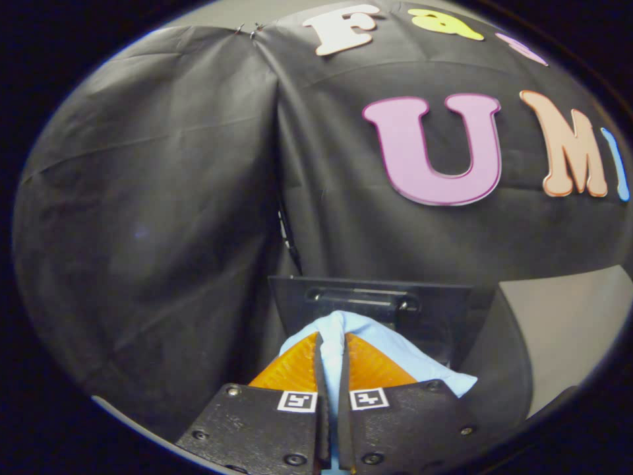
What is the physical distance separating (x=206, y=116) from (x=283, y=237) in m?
0.404

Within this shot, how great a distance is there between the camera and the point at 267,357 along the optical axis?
475 millimetres

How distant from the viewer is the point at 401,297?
0.948ft

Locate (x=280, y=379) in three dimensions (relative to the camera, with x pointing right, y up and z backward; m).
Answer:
(-0.018, -0.074, -0.078)

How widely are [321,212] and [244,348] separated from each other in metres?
0.431

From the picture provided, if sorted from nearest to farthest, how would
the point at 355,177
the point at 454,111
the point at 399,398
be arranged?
1. the point at 399,398
2. the point at 454,111
3. the point at 355,177

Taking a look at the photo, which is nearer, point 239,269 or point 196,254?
point 196,254

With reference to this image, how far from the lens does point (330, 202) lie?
55.3 centimetres

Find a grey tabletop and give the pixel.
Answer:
(566, 324)

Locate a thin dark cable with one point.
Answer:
[289, 240]

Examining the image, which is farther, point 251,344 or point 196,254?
point 251,344

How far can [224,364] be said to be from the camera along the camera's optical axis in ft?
1.208

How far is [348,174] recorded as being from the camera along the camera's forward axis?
50.9 cm

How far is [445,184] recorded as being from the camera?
15.61 inches

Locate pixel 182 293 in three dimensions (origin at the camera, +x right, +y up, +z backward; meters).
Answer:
(-0.248, -0.112, -0.328)

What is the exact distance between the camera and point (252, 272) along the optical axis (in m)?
0.471

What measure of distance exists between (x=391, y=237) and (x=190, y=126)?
0.540 m

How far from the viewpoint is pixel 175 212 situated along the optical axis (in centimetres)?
31.9

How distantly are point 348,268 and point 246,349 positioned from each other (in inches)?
14.52

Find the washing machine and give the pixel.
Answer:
(434,307)
